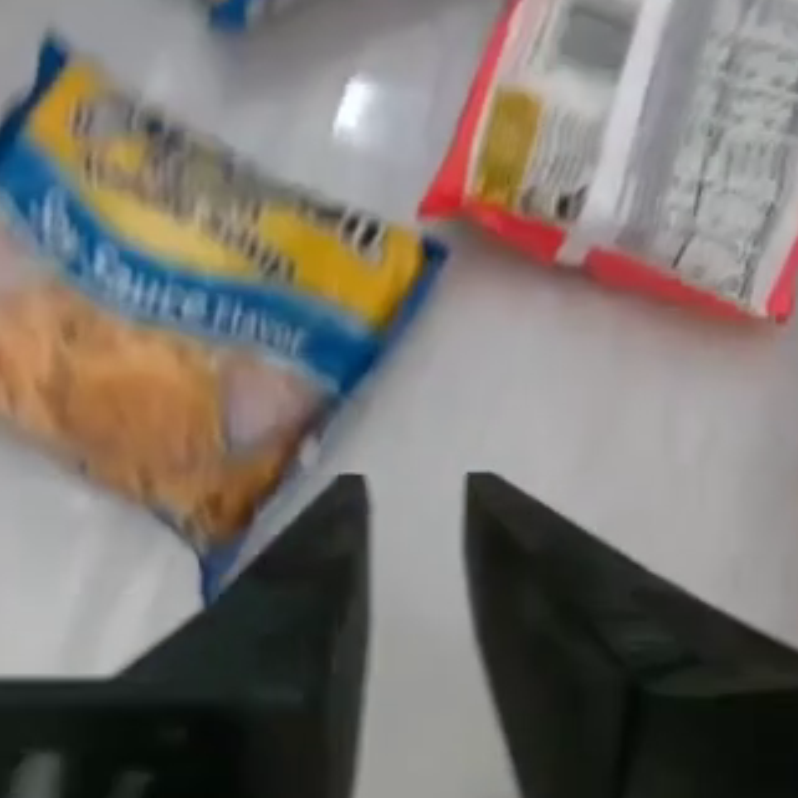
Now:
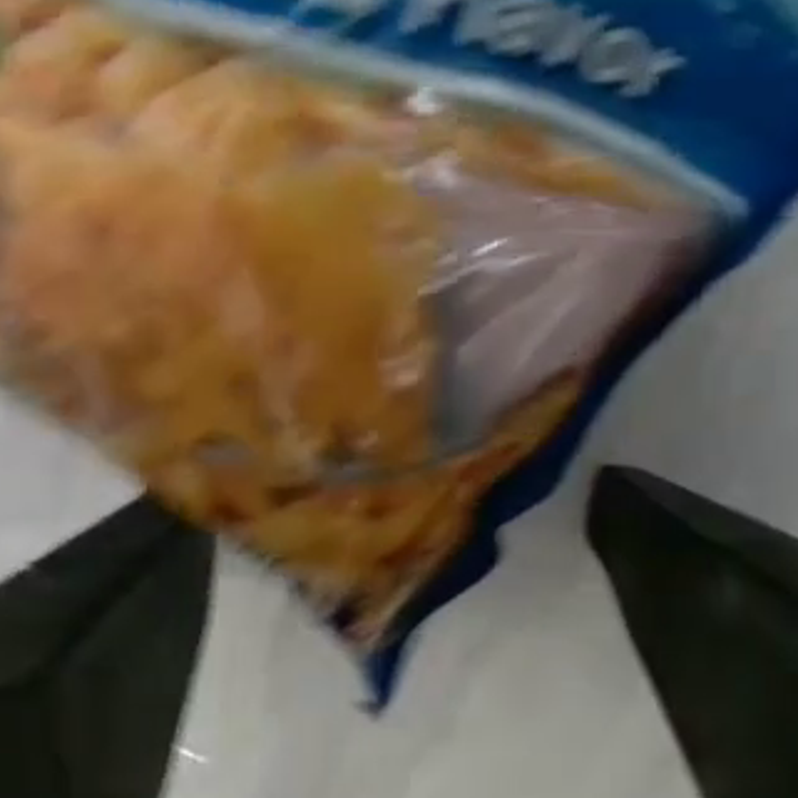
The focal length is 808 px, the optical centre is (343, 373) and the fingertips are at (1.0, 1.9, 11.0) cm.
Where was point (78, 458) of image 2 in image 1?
[69, 487]
